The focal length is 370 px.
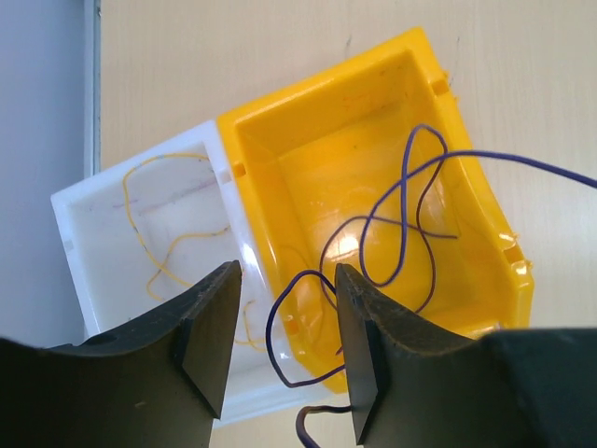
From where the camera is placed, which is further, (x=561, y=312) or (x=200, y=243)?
(x=200, y=243)

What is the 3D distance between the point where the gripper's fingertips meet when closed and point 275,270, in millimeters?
46

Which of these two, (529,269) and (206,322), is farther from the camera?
(529,269)

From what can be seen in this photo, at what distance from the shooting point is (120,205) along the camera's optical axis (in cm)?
23.9

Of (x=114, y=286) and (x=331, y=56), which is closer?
(x=114, y=286)

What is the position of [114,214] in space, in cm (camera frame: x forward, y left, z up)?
(24.2, 12.5, 1.0)

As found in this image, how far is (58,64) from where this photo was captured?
0.335m

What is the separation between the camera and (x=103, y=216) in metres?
0.239

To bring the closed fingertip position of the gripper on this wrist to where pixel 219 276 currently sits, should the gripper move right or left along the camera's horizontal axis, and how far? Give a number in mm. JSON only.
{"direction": "left", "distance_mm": 22}

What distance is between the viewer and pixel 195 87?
294 mm

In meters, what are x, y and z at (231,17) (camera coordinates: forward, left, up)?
(0.289, 0.055, 0.169)

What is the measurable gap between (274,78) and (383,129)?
0.093 metres

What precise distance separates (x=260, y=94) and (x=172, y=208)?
114mm

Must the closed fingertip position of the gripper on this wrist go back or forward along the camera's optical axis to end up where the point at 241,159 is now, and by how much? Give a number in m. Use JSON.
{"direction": "forward", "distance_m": 0.049}

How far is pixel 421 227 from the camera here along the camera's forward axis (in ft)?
0.813

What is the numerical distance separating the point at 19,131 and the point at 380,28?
0.299 metres

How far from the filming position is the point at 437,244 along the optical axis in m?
0.245

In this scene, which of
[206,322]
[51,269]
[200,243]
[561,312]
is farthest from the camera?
[51,269]

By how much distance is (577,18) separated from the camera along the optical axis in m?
0.232

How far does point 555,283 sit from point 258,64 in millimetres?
259

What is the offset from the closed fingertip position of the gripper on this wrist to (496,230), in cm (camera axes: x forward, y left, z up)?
(2.1, -9.8, 1.6)

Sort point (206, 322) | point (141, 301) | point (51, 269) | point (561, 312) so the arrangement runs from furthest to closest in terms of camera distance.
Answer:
point (51, 269) → point (141, 301) → point (561, 312) → point (206, 322)

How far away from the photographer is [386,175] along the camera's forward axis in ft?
0.835

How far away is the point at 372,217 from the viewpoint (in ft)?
0.835

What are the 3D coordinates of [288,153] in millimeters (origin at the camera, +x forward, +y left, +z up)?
(270, 9, 56)

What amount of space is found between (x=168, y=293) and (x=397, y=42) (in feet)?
0.784
